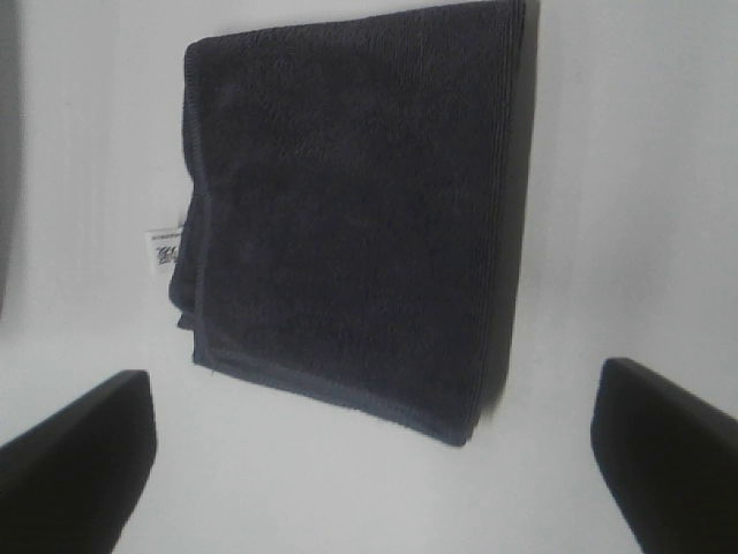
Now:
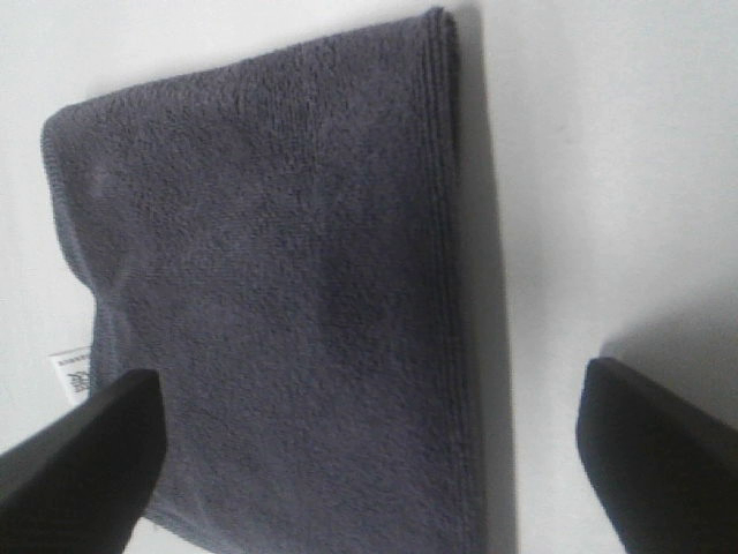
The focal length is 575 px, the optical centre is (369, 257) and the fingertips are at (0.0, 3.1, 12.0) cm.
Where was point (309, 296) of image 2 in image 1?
[398, 173]
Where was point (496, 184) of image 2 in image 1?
[535, 103]
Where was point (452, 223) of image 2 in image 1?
[510, 120]
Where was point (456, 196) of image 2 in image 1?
[514, 104]
